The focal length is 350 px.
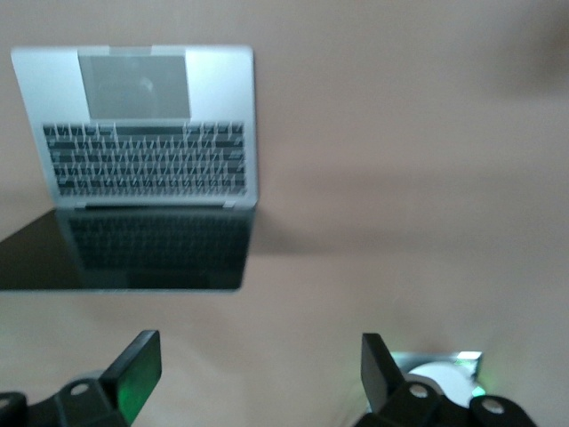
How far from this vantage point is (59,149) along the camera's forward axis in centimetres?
47.7

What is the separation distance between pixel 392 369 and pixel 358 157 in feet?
1.311

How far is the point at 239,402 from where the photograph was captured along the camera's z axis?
2.166 feet

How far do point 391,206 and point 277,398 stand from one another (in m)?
0.430

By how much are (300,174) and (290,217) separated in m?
0.068

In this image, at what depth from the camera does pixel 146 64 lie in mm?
434

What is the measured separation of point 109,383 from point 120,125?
0.425 metres

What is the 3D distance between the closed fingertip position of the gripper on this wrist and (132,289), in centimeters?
21.2

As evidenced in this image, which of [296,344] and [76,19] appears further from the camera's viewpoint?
[296,344]

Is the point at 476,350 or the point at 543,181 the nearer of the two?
the point at 543,181

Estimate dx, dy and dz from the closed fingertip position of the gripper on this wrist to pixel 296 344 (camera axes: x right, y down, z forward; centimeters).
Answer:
(2.8, 17.1, 44.7)

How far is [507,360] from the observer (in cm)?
62.7

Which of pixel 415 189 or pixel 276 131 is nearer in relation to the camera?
pixel 276 131

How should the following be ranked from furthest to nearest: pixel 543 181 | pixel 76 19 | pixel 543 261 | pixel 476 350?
pixel 476 350 → pixel 543 261 → pixel 543 181 → pixel 76 19

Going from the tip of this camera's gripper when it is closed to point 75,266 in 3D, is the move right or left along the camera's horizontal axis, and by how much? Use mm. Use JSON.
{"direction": "left", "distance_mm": 215}

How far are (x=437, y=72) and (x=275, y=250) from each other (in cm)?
33.8

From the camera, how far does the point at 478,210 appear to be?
0.518 m

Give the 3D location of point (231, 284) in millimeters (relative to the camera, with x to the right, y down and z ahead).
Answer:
(-53, 67, 333)

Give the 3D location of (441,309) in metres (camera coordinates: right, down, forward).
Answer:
(0.264, 0.161, 0.585)

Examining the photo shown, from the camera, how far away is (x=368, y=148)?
0.483m

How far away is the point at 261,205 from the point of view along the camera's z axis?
20.24 inches

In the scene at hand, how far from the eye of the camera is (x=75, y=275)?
34.7cm

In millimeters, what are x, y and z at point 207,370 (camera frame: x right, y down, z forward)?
(-146, 287, 631)

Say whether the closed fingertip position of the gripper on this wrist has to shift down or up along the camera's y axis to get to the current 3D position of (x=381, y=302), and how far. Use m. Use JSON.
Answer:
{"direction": "down", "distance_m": 0.089}

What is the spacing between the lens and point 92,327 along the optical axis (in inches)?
23.45

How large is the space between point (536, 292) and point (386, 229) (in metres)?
0.291

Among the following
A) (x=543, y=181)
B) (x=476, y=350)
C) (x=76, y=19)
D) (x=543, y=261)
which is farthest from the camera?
(x=476, y=350)
